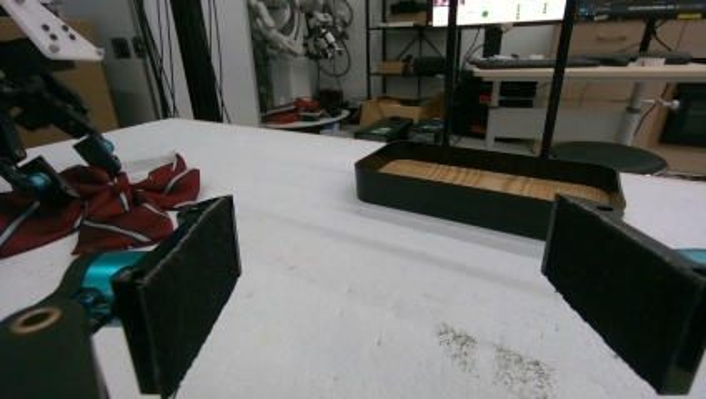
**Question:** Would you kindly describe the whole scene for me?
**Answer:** Two open black gripper jaws frame a white tabletop, which has some dark specks on its surface. A red fabric item with pale stripes lies on the left near another robotic gripper, and a dark tray with a wood-look base and upright black bars stands further back on the right. Behind the table is a cluttered room with shelves, robotic equipment, a desk and a lit screen.

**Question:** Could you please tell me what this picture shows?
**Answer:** It shows a robot gripper's view of a white table with a red striped bow-like piece of fabric on the left and a black-rimmed tray with a wood-look base towards the back right.

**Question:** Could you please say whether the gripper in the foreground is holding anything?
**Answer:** No, its two black jaws are open with nothing held between them.

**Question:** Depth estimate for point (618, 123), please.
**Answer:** From the lens, point (618, 123) is about 1.65 meters away.

